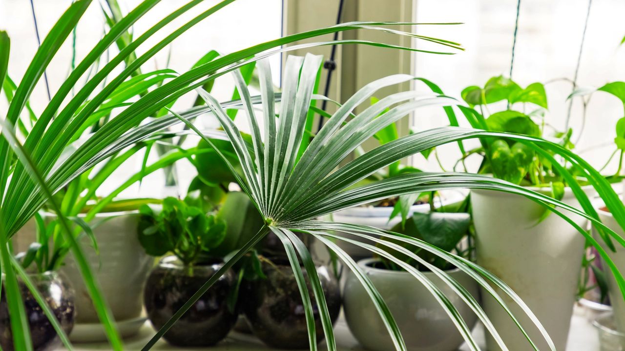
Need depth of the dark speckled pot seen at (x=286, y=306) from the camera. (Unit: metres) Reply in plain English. Relative to the camera, the dark speckled pot seen at (x=286, y=306) sits at a depth of 1.032 m.
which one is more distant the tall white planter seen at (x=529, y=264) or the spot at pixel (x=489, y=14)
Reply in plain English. Checking the tall white planter seen at (x=529, y=264) against the spot at pixel (x=489, y=14), the farther from the camera turns out to be the spot at pixel (x=489, y=14).
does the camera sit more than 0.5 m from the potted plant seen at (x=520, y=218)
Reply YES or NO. YES
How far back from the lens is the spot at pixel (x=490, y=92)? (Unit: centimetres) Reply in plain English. From where the picture was taken, the spot at pixel (x=490, y=92) is about 104.6 cm away.
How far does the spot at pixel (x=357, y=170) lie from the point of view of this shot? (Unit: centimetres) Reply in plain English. In camera coordinates, the spot at pixel (x=357, y=170) has a depth of 76.4 cm.
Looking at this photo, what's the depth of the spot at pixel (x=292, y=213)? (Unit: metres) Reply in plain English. The range from the camera to the spot at pixel (x=292, y=213) is 0.764 m.
